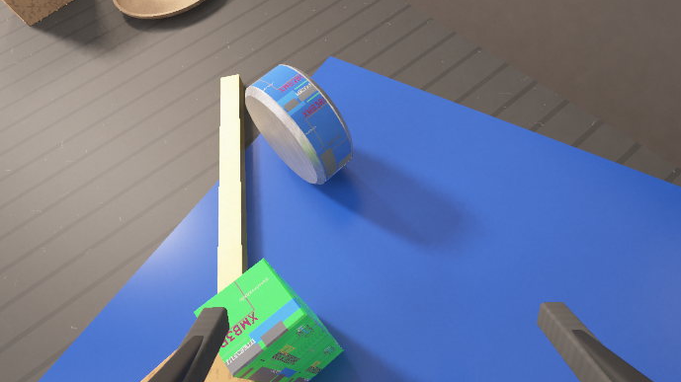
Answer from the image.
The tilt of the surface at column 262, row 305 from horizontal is 0°.
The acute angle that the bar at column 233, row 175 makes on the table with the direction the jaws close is 82°.
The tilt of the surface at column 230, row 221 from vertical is 90°.
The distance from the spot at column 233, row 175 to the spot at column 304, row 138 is 9 cm.
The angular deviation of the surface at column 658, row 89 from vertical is 0°.
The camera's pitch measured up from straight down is 32°.
